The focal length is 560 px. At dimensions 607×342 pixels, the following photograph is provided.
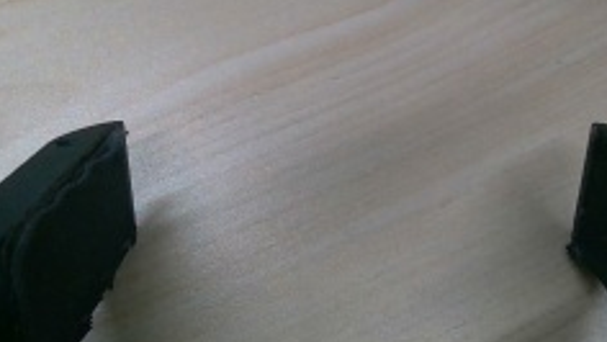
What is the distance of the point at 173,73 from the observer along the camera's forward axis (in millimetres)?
119

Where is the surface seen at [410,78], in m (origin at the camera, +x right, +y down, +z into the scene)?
(0.023, -0.020, 0.117)

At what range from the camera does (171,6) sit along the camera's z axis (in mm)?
126

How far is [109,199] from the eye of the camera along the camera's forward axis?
82 millimetres

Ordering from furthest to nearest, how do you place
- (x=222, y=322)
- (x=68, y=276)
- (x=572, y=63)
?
(x=572, y=63) > (x=222, y=322) > (x=68, y=276)

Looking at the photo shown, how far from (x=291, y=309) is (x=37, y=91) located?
0.070 meters

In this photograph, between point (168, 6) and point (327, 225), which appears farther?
point (168, 6)

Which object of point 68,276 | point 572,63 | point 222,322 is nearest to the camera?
point 68,276

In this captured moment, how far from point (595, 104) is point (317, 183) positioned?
61 millimetres

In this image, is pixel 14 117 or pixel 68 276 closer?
pixel 68 276

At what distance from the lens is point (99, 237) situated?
79 mm

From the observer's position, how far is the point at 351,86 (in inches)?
4.60

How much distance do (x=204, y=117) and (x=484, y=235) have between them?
59 millimetres

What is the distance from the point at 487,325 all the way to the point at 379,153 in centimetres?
3.7

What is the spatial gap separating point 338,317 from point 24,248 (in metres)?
0.054

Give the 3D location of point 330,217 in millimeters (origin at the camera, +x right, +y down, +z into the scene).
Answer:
(5, 8, 105)

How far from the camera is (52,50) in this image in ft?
0.398

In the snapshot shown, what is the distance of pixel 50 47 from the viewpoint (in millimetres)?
122

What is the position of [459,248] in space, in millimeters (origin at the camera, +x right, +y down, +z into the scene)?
(28, 14, 103)

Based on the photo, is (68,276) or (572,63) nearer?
(68,276)

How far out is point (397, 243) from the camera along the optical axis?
103 millimetres

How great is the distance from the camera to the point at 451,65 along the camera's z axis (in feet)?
0.390

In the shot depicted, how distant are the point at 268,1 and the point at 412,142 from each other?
0.047 meters
